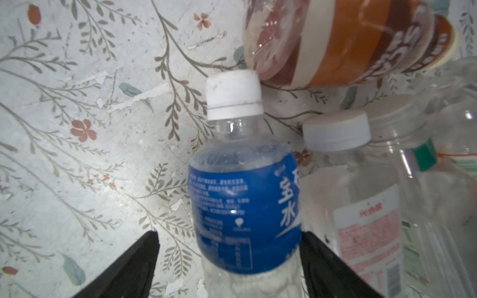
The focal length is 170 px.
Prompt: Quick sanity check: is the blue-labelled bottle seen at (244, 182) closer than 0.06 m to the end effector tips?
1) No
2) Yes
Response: 2

